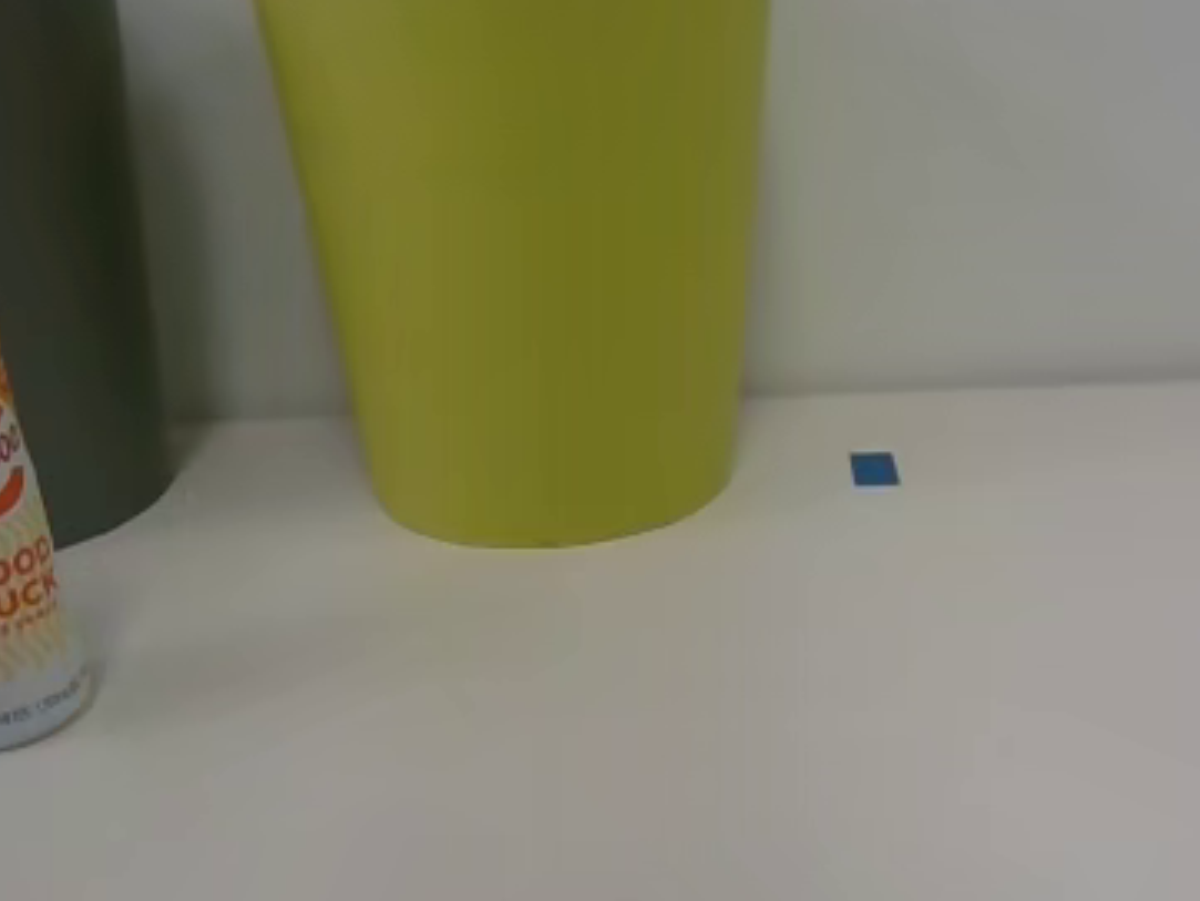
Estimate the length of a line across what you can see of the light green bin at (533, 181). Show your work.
Physical size: about 16.9 cm
Edges: (310, 223), (751, 205)
Size in pixels = sqrt((751 - 310)^2 + (223 - 205)^2) = 441 px
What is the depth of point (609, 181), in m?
0.45
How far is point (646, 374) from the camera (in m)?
0.49
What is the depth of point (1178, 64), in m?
0.59
